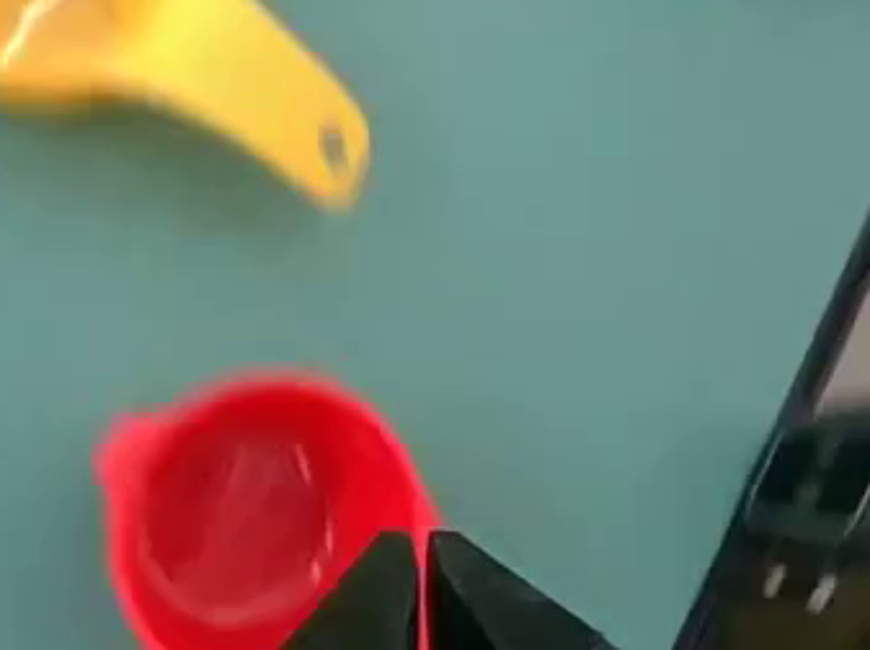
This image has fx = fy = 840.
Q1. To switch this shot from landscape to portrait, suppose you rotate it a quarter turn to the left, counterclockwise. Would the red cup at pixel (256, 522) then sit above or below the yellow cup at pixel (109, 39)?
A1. above

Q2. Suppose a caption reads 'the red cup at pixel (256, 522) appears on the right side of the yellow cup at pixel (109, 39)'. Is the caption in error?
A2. no

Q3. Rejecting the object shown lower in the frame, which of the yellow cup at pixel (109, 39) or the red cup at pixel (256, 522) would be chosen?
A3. the yellow cup

